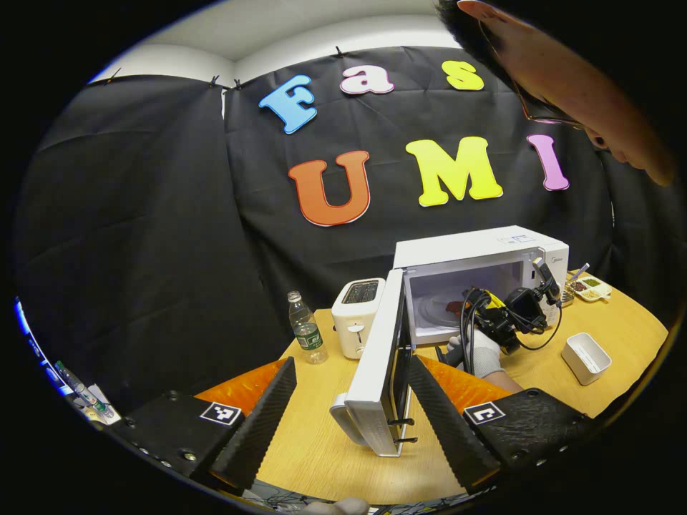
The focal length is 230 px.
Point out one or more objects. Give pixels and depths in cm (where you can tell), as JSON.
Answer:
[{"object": "white microwave oven", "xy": [484, 282], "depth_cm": 56.2}, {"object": "small white toaster", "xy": [356, 317], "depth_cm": 45.5}, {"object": "light wooden table", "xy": [325, 443]}, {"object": "green label", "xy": [306, 333], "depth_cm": 47.7}, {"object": "small white rectangular dish", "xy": [586, 356]}]

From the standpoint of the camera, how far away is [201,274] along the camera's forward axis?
0.677 m

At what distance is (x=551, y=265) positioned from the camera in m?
0.321

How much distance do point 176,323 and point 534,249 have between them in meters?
1.015

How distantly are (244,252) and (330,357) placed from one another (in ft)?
1.770

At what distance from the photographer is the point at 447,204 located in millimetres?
735

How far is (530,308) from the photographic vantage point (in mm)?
268

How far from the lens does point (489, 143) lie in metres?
0.646

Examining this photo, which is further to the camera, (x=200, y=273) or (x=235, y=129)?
(x=235, y=129)

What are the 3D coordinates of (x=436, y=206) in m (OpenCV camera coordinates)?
(0.328, -0.208, 0.743)

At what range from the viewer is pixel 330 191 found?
78.0 centimetres

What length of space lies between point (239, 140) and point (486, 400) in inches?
42.57

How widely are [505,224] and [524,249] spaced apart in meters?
0.438

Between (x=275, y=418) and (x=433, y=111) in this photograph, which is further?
(x=433, y=111)

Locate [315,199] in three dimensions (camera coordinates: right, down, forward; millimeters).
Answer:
(-100, -236, 789)

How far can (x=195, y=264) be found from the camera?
0.663 metres

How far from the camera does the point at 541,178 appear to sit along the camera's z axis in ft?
1.988

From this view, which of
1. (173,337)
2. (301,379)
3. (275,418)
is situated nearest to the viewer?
(275,418)
